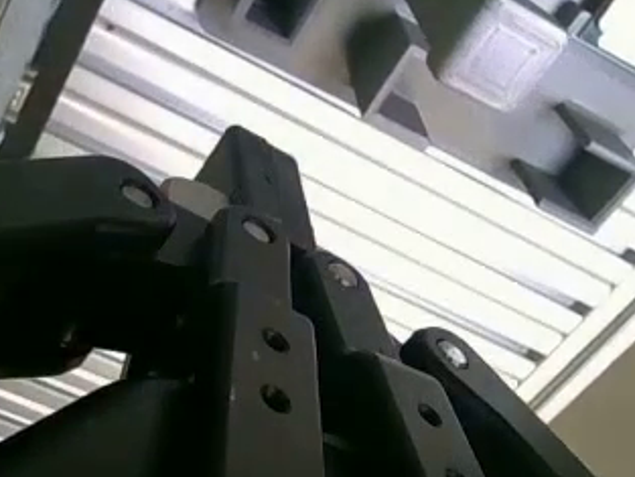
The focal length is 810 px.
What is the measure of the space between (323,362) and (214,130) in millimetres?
294

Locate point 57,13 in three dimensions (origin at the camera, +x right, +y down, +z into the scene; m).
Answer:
(-0.111, -0.096, 0.328)

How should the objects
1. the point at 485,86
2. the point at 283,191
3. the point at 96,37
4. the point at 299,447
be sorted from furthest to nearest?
the point at 96,37
the point at 485,86
the point at 283,191
the point at 299,447

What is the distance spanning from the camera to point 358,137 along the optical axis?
39.7cm

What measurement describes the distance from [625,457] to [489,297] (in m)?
1.479

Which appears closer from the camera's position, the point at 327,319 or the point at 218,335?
the point at 218,335

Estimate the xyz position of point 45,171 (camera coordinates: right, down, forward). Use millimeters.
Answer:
(-35, -9, 101)

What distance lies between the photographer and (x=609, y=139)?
37.8 cm

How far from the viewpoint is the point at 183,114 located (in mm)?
383

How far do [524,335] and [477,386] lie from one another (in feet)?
1.235

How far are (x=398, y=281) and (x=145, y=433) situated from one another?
1.229 ft

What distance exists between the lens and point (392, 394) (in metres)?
0.094

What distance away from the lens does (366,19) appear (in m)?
0.358

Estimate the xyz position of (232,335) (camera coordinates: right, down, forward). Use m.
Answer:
(-0.009, 0.010, 0.086)

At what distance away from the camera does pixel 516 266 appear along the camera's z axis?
0.449 m

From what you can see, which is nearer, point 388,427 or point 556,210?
point 388,427

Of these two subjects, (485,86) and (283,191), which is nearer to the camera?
(283,191)

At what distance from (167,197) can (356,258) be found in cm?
32.8

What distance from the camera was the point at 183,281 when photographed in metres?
0.110

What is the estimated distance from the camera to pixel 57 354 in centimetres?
10.4

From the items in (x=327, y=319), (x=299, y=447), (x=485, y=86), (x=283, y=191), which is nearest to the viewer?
(x=299, y=447)

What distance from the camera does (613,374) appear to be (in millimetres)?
1630

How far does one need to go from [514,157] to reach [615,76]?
5.8cm
